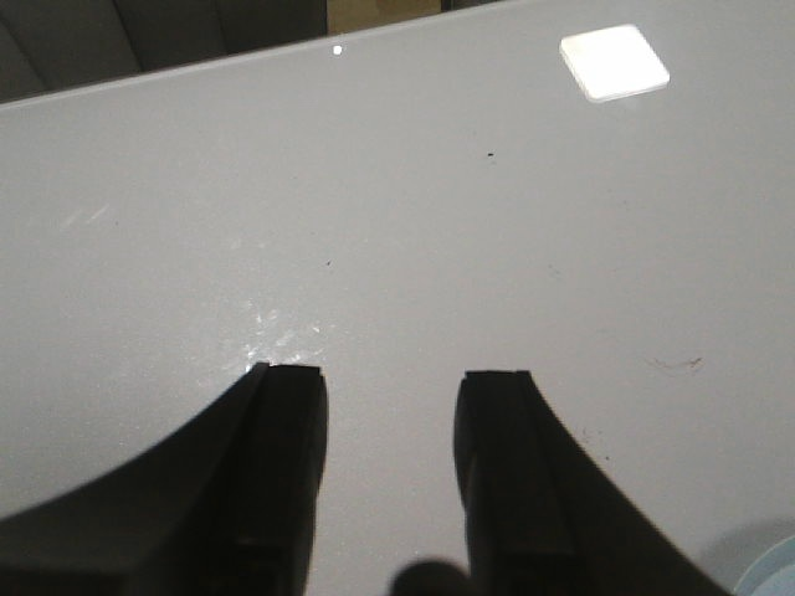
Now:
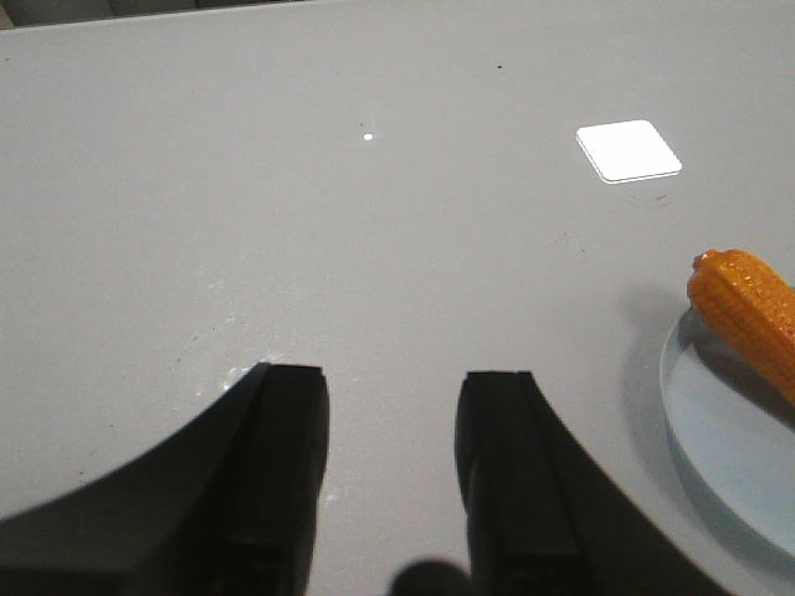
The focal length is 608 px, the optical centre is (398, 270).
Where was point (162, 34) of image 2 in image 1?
[74, 115]
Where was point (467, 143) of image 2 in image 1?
[459, 279]
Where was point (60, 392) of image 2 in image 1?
out of view
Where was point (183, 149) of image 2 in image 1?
[110, 312]
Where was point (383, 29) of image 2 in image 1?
[346, 92]
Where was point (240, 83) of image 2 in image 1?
[175, 195]
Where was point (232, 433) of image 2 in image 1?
on the gripper
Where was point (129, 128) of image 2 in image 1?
[42, 279]
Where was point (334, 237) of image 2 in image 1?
hidden
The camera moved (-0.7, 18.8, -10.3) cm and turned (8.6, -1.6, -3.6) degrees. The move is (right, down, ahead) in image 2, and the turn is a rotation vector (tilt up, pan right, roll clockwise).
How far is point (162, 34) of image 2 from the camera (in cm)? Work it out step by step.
Match in image 1: (74, 115)
Lens distortion: small
Without the rotation = (74, 115) rotated by (-8.6, 1.6, 3.6) degrees = (111, 192)
Parallax in y = 192 − 34 = 158 px
Pixels from centre = 192 − 270 = -78 px
Depth = (focal length × move down − pixels from centre × move ahead) / parallax = (608 × 18.8 − (-78) × (-10.3)) / 158 = (11430.4 − 803.4) / 158 = 10627 / 158 = 67.3 cm
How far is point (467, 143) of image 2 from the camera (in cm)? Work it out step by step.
Match in image 1: (459, 279)
Lens distortion: small
Without the rotation = (459, 279) rotated by (-8.6, 1.6, 3.6) degrees = (474, 376)
Parallax in y = 376 − 143 = 233 px
Pixels from centre = 376 − 270 = 106 px
Depth = (focal length × move down − pixels from centre × move ahead) / parallax = (608 × 18.8 − 106 × (-10.3)) / 233 = (11430.4 − (-1091.8)) / 233 = 12522.2 / 233 = 53.7 cm
